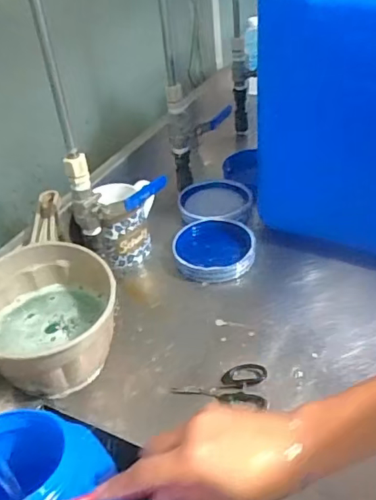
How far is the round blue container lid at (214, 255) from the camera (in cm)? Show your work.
Endpoints: (171, 251), (255, 251)
Physical size ≈ 12.5 cm
Apparent size = 255 - 171 = 84 px
Focal length ≈ 520 px
Depth = focal length · physical size / apparent size = 520 · 12.5 / 84 = 77.4 cm
